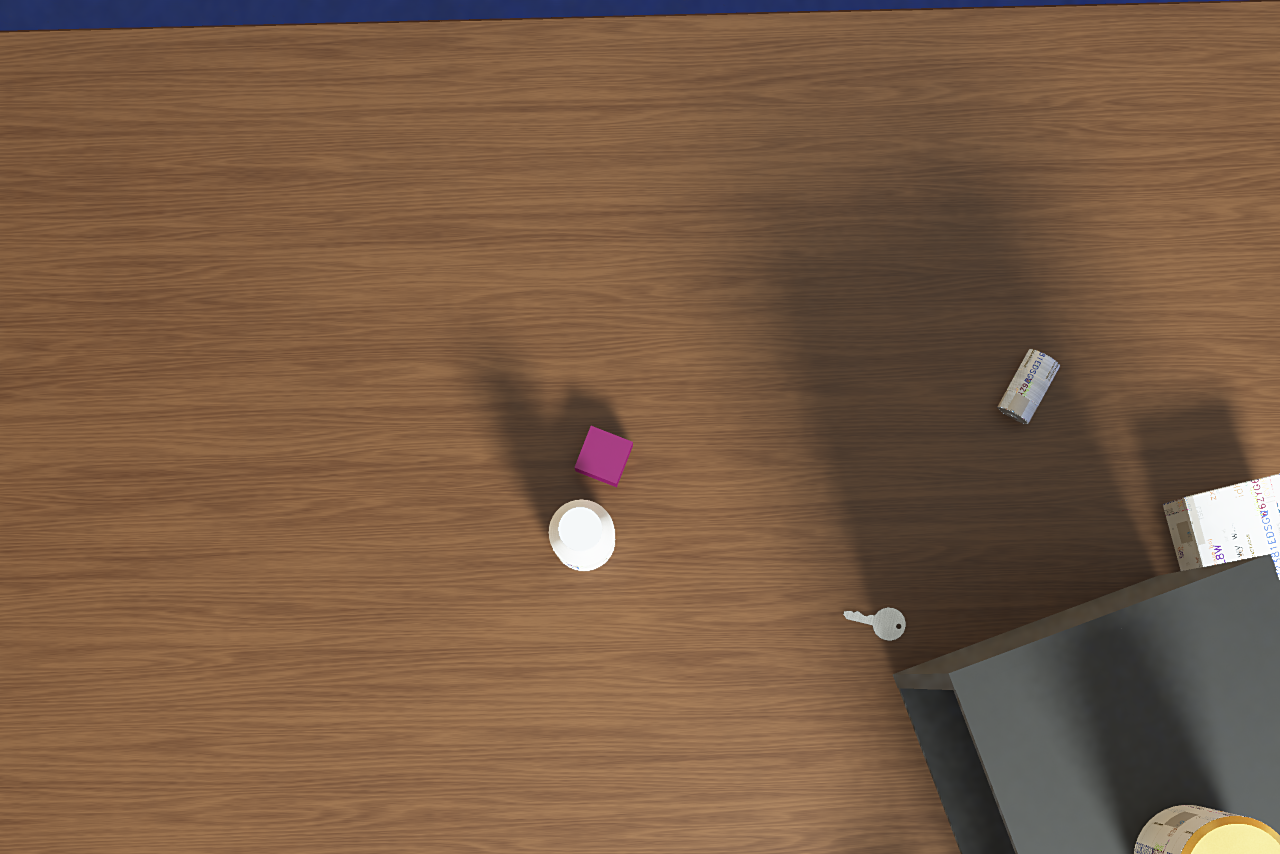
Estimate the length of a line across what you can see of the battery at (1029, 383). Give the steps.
Real size: about 5.2 cm
Endpoints: (1011, 417), (1045, 355)
Size in the image = sqrt((1045 - 1011)^2 + (417 - 355)^2) = 71 px
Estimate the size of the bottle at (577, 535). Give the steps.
Real size: about 4.6 cm
Endpoints: (549, 535), (614, 535)
Size in the image = 614 - 549 = 65 px
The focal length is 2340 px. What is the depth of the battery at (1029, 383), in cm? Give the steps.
Distance = focal length * real size / size in the image = 2340 * 5.2 / 71 = 171.4 cm
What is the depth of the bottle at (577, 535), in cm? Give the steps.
Distance = focal length * real size / size in the image = 2340 * 4.6 / 65 = 165.6 cm
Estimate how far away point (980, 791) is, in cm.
170.7
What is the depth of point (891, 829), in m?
1.714
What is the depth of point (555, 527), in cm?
164.0
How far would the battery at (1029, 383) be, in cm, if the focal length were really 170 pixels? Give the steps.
Distance = focal length * real size / size in the image = 170 * 5.2 / 71 = 12.5 cm
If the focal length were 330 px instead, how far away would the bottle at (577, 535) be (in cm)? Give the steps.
Distance = focal length * real size / size in the image = 330 * 4.6 / 65 = 23.4 cm
